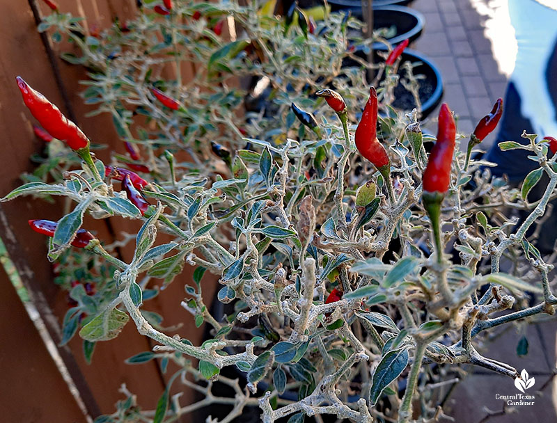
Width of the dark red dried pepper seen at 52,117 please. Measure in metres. ~0.008 metres
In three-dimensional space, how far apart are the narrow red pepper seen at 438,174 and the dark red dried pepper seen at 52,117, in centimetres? ~13.5 centimetres
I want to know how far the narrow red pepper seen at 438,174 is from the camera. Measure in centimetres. ~17.4 centimetres
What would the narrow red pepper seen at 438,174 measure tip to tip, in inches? ~1.9 inches
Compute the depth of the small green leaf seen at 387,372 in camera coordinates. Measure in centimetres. ~21.0 centimetres
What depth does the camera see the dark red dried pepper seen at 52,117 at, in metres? ~0.235 metres
